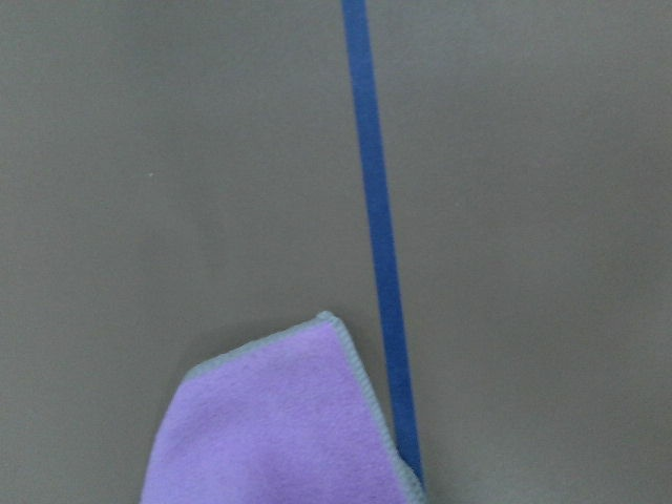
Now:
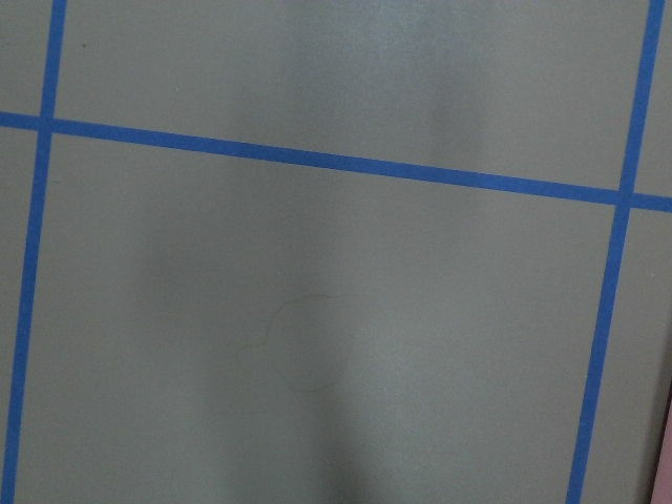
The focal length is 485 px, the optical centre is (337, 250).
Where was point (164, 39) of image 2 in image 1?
out of view
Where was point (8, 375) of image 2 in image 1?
[374, 319]
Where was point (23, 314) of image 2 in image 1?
[376, 215]
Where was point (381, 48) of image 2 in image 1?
out of view
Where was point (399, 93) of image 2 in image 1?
out of view
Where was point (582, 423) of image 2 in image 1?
out of view
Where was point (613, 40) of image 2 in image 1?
out of view
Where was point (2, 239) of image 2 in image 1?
[315, 105]
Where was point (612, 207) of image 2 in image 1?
out of view
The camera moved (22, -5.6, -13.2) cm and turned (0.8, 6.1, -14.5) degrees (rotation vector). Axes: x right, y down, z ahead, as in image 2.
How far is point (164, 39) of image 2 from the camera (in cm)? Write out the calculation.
Match in image 1: out of view, so can't triangulate
Estimated depth ≈ 33.1 cm
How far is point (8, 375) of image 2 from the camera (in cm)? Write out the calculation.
Match in image 1: (374, 319)
Lens distortion: small
Without the rotation = (374, 319) rotated by (-0.8, -6.1, 14.5) degrees = (304, 326)
Shift in x = 304 − 8 = 296 px
Pixels from centre = 304 − 337 = -33 px
Depth = (focal length × move right − pixels from centre × move ahead) ÷ shift = (485 × 22 − (-33) × (-13.2)) ÷ 296 = (10670 − 435.6) ÷ 296 = 10234.4 ÷ 296 = 34.6 cm
